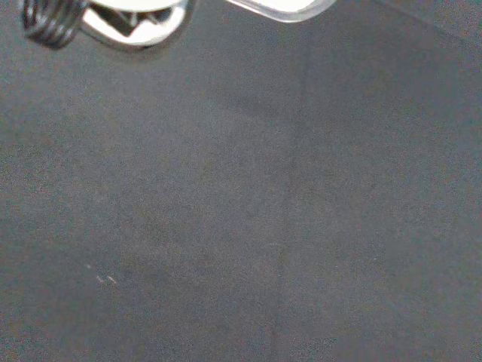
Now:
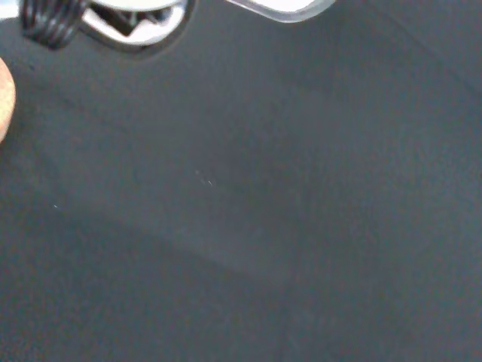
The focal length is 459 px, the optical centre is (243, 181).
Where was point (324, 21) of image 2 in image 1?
[287, 34]
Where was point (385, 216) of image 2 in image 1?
[412, 276]
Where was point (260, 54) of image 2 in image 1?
[192, 92]
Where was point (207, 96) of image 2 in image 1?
[109, 160]
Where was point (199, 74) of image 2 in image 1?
[96, 134]
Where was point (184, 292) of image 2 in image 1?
out of view
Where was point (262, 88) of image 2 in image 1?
[197, 134]
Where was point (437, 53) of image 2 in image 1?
[458, 41]
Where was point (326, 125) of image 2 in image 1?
[301, 164]
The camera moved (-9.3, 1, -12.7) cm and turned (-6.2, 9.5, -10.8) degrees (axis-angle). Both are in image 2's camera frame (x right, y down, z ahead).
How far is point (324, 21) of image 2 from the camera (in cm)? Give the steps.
Same point in image 1: (287, 34)
Lens distortion: small
With the camera's turn undone = (287, 34) rotated by (6.2, -9.5, 10.8) degrees = (244, -17)
Parallax in x = 244 - 324 = -80 px
Pixels from centre = 244 - 243 = 1 px
Depth = (focal length * move right - pixels from centre * move ahead) / parallax = (459 * (-9.3) - 1 * (-12.7)) / (-80) = (-4268.7 - (-12.7)) / (-80) = -4256 / (-80) = 53.2 cm
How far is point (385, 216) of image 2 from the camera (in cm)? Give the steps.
Same point in image 1: (412, 276)
Lens distortion: small
With the camera's turn undone = (412, 276) rotated by (6.2, -9.5, 10.8) degrees = (313, 244)
Parallax in x = 313 - 385 = -72 px
Pixels from centre = 313 - 243 = 70 px
Depth = (focal length * move right - pixels from centre * move ahead) / parallax = (459 * (-9.3) - 70 * (-12.7)) / (-72) = (-4268.7 - (-889)) / (-72) = -3379.7 / (-72) = 46.9 cm
